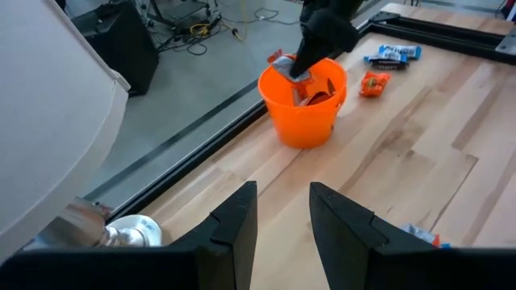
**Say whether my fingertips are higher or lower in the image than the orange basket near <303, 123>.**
Lower.

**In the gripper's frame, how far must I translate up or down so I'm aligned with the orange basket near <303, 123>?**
Down by 5.2 cm.

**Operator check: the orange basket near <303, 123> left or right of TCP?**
right

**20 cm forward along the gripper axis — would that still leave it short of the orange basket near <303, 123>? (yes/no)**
Yes.

